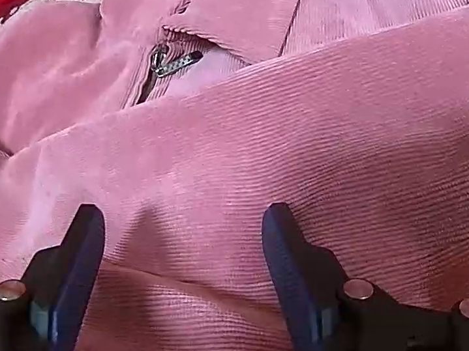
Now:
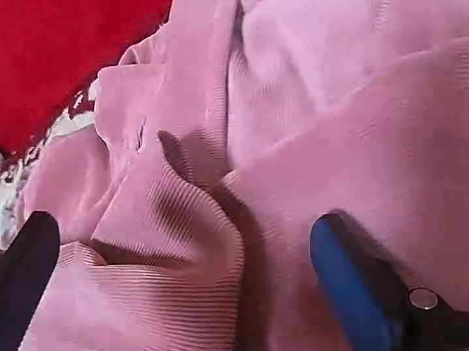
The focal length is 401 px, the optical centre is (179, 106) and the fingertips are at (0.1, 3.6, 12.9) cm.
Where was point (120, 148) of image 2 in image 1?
[121, 30]
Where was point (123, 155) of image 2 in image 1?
[123, 37]
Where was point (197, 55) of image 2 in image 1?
out of view
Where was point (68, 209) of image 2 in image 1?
[37, 74]
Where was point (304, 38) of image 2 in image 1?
out of view
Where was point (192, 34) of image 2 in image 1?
out of view
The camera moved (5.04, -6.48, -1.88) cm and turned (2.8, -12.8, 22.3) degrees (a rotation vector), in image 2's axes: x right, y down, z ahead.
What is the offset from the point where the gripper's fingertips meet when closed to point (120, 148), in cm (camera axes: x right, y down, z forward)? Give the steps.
In image 1: (121, 30)
Lens distortion: small
Without the rotation = (121, 30) rotated by (-2.8, 12.8, -22.3) degrees = (189, 61)
Disparity in y = 61 - 148 = -87 px
Pixels from centre = 61 - 106 = -45 px
Depth = (focal length * move down - pixels from centre * move ahead) / disparity = (401 * (-6.48) - (-45) * (-1.88)) / (-87) = (-2598.48 - 84.6) / (-87) = -2683.08 / (-87) = 30.8 cm
Right of the camera = (x - centre x) * depth / focal length = (120 - 179) * 30.8 / 401 = -4.5 cm
Down from the camera = (y - centre y) * depth / focal length = (148 - 106) * 30.8 / 401 = 3.2 cm
Offset = (right, down, depth) - fingertips = (-4.5, 3.2, 30.8) - (0.1, 3.6, 12.9) = (-4.6, -0.4, 17.9) cm
Would closing now pinch that exact spot? no
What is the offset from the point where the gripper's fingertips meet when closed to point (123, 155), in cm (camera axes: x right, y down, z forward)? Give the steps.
In image 1: (123, 37)
Lens distortion: small
Without the rotation = (123, 37) rotated by (-2.8, 12.8, -22.3) degrees = (193, 66)
Disparity in y = 66 - 155 = -89 px
Pixels from centre = 66 - 106 = -40 px
Depth = (focal length * move down - pixels from centre * move ahead) / disparity = (401 * (-6.48) - (-40) * (-1.88)) / (-89) = (-2598.48 - 75.2) / (-89) = -2673.68 / (-89) = 30.0 cm
Right of the camera = (x - centre x) * depth / focal length = (123 - 179) * 30.0 / 401 = -4.2 cm
Down from the camera = (y - centre y) * depth / focal length = (155 - 106) * 30.0 / 401 = 3.7 cm
Offset = (right, down, depth) - fingertips = (-4.2, 3.7, 30.0) - (0.1, 3.6, 12.9) = (-4.3, 0.1, 17.1) cm
Would closing now pinch that exact spot? no
